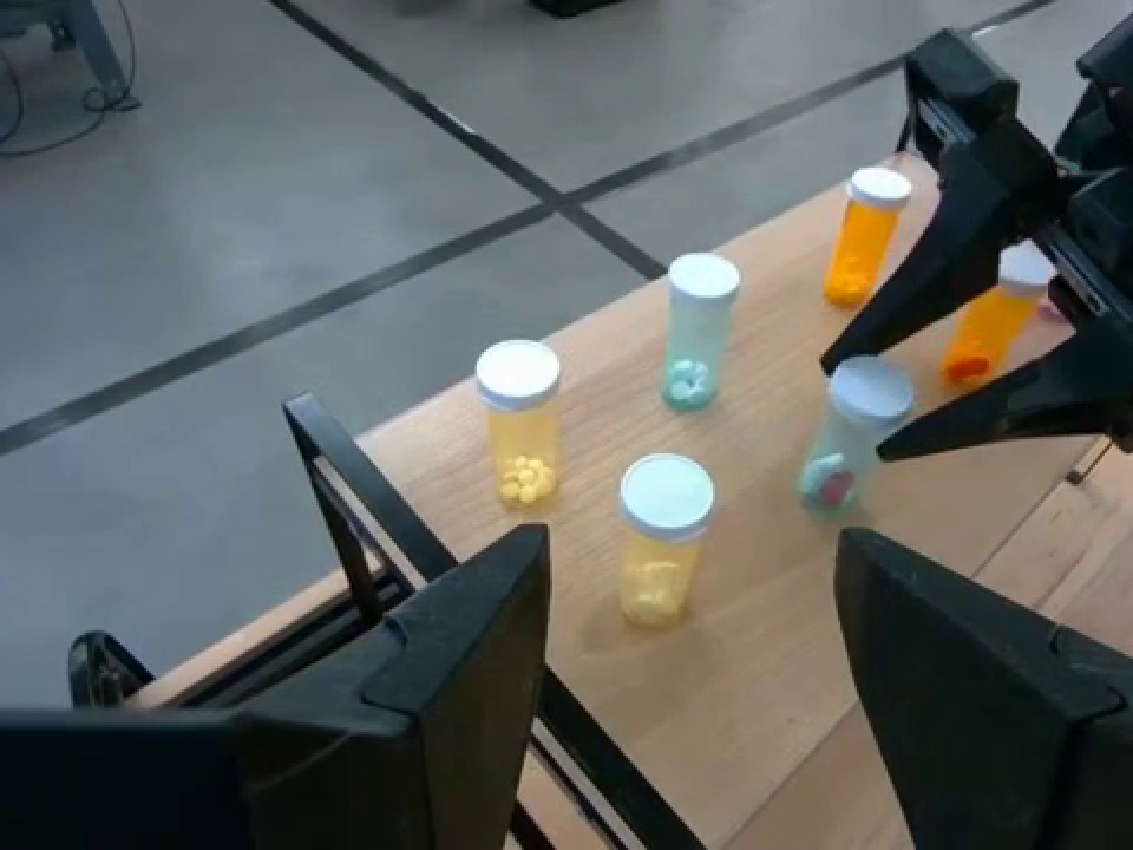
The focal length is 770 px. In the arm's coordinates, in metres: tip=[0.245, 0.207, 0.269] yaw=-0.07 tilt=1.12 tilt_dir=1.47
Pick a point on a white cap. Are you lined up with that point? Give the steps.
White cap: pixel (666, 482)
Spot straight below the gripper: (657, 808)
Offset right in the image ≈ 0.002 m
Offset up in the image ≈ 0.078 m
Image right, in the arm's axes = (cos(yaw), sin(yaw)) = (cos(-0.07), sin(-0.07)) = (0.998, -0.070)
Image up, in the arm's axes = (-sin(yaw), cos(yaw)) = (0.070, 0.998)
Move = offset right * image right + offset up * image up = 0.002 * (0.998, -0.070) + 0.078 * (0.070, 0.998) = (0.007, 0.078) m
Target = tip + move = (0.245, 0.207) + (0.007, 0.078) = (0.252, 0.285) m
Distance to move = sqrt(0.007^2 + 0.078^2) = 0.078 m
Lined up (within 0.02 m)? 0.078 >= 0.02, so no
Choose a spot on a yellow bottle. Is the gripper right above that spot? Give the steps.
Yellow bottle: pixel (876, 187)
Spot straight below the gripper: (657, 808)
Offset right in the image ≈ 0.100 m
Offset up in the image ≈ 0.249 m
Image right, in the arm's axes = (cos(yaw), sin(yaw)) = (cos(-0.07), sin(-0.07)) = (0.998, -0.070)
Image up, in the arm's axes = (-sin(yaw), cos(yaw)) = (0.070, 0.998)
Move = offset right * image right + offset up * image up = 0.100 * (0.998, -0.070) + 0.249 * (0.070, 0.998) = (0.117, 0.242) m
Target = tip + move = (0.245, 0.207) + (0.117, 0.242) = (0.362, 0.449) m
Distance to move = sqrt(0.117^2 + 0.242^2) = 0.269 m
Lined up (within 0.02 m)? 0.269 >= 0.02, so no
